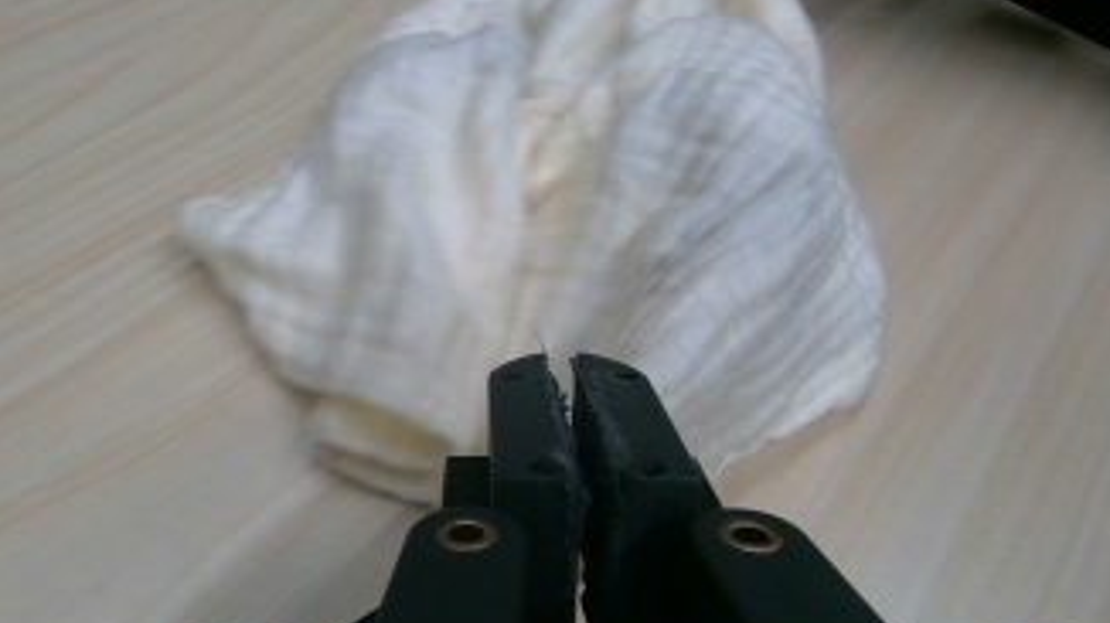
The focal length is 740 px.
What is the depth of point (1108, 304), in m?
0.228
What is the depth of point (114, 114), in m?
0.221
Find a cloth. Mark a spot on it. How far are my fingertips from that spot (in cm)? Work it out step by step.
Where the fingertips would meet: at (560, 420), depth ≈ 11.4 cm
Cloth: at (577, 168), depth ≈ 18.6 cm
Forward = object depth - fingertip depth = 18.6 - 11.4 = 7.2 cm
Right of the fingertips ≈ 1.0 cm
Down from the fingertips ≈ -5.9 cm
Distance = sqrt(forward^2 + right^2 + down^2) = sqrt(7.2^2 + 1.0^2 + (-5.9)^2) = 9.4 cm
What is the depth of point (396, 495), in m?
0.167
